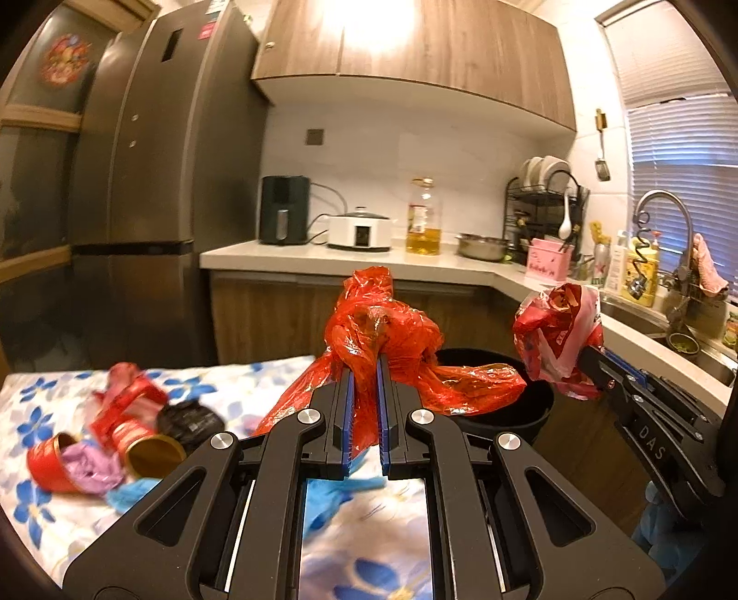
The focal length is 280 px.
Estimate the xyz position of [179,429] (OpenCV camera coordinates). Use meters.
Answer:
(-0.204, 0.148, 0.231)

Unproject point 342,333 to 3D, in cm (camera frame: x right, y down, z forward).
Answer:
(-1.0, 1.7, 11.8)

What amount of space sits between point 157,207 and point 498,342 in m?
1.154

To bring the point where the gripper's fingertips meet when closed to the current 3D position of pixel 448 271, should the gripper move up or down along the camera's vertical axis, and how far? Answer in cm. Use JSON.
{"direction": "up", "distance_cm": 10.7}

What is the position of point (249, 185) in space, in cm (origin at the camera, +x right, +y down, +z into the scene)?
(-54.1, -50.4, 116.4)

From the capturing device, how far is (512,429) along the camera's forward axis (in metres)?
0.263

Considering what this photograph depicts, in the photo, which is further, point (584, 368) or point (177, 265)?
point (177, 265)

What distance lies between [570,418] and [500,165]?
1341mm

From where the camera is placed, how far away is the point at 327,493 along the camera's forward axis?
0.238 m

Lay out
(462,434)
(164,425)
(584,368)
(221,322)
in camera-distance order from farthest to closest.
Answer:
(221,322), (164,425), (584,368), (462,434)

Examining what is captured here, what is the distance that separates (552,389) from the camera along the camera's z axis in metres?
0.332

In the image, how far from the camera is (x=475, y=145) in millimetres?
1277

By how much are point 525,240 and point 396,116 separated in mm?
894

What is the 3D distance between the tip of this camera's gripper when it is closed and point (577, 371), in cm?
14.6

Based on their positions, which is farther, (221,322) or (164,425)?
(221,322)

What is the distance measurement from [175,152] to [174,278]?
0.391m

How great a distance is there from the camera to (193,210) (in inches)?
29.05

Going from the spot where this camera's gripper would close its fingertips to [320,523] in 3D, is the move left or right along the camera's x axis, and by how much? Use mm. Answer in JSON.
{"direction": "left", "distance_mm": 44}

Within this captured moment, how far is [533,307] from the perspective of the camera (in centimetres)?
15.5

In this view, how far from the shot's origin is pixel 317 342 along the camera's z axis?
925 millimetres

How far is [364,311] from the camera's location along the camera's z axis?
0.127 metres

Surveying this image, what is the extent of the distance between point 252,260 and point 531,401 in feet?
2.700

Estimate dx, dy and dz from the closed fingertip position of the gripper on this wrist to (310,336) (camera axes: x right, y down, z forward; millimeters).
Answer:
(-185, 107, 788)

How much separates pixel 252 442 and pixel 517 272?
1.034m

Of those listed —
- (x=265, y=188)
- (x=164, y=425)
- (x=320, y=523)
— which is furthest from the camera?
(x=265, y=188)

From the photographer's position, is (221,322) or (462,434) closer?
(462,434)

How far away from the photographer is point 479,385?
0.436ft
